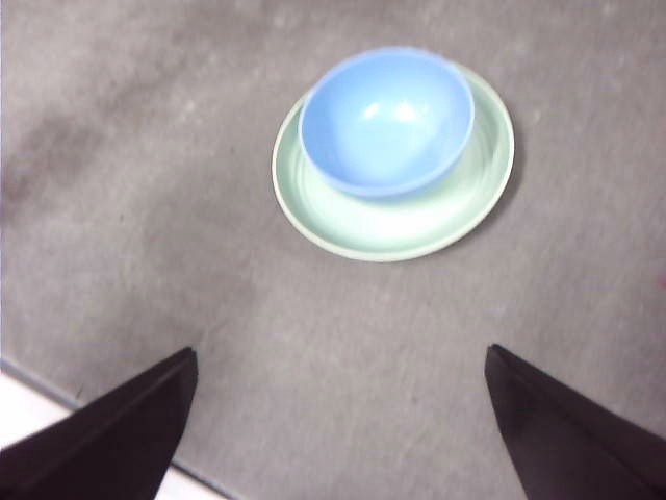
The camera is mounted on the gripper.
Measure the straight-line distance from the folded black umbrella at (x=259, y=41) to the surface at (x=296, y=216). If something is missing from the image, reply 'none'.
none
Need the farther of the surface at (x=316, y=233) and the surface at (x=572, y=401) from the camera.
the surface at (x=316, y=233)
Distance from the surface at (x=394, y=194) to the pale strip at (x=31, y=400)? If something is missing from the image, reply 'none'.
34.1 centimetres
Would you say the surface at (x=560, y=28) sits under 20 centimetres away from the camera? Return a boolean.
false
